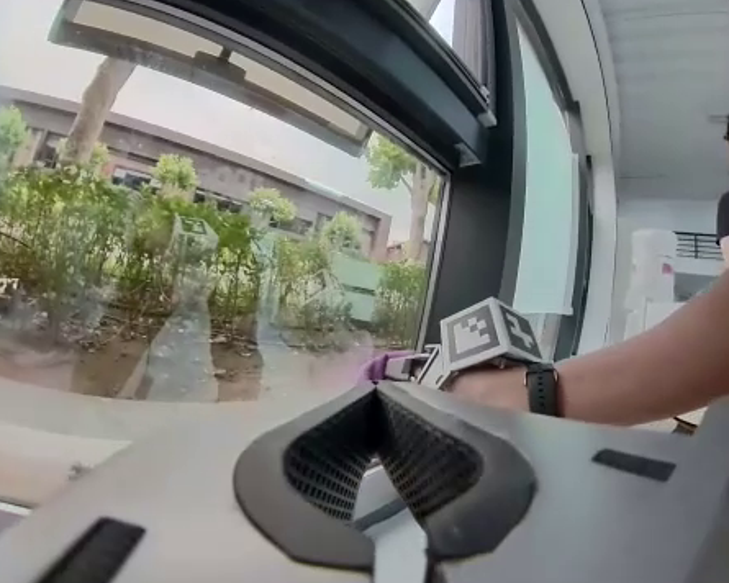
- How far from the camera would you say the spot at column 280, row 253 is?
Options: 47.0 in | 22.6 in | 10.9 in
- 10.9 in
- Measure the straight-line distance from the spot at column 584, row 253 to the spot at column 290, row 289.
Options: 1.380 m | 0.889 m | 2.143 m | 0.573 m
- 2.143 m
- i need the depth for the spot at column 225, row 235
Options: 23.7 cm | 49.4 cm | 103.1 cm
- 23.7 cm
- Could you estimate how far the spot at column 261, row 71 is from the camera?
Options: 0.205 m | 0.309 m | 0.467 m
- 0.205 m
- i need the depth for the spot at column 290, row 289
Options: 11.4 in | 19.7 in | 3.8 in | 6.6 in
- 11.4 in
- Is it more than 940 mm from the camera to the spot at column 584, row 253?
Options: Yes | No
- Yes
